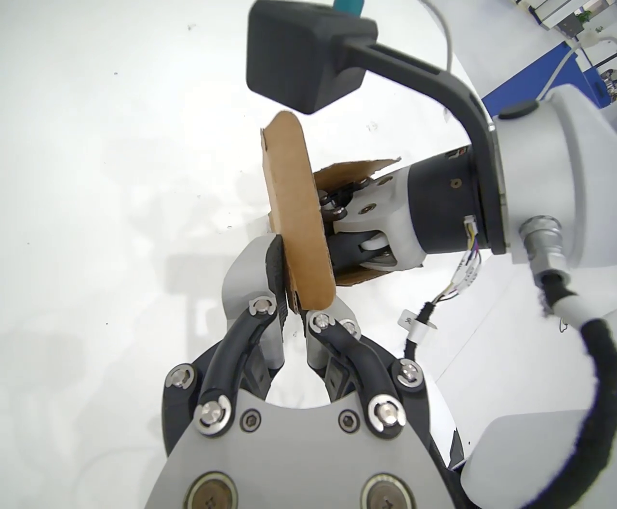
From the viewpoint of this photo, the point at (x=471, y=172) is 0.099 metres away.
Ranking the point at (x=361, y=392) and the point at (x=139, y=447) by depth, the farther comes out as the point at (x=139, y=447).
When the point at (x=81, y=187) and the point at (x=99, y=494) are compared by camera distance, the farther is the point at (x=81, y=187).
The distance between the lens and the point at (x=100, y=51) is 0.210 metres.
